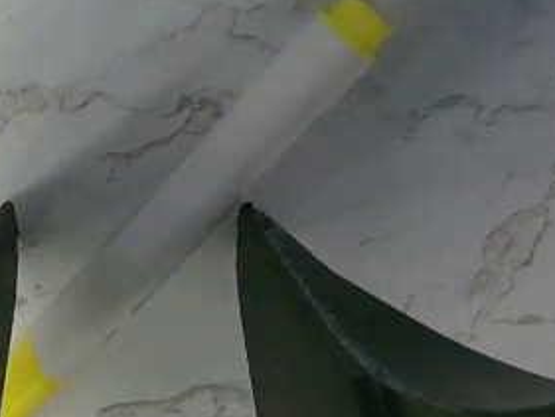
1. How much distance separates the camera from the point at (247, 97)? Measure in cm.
14.2 cm
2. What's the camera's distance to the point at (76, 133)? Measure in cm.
14.0 cm
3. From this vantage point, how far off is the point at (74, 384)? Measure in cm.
16.7 cm
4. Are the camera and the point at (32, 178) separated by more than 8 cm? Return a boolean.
True
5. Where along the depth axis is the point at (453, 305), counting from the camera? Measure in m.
0.171 m
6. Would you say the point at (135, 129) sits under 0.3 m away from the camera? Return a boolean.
True
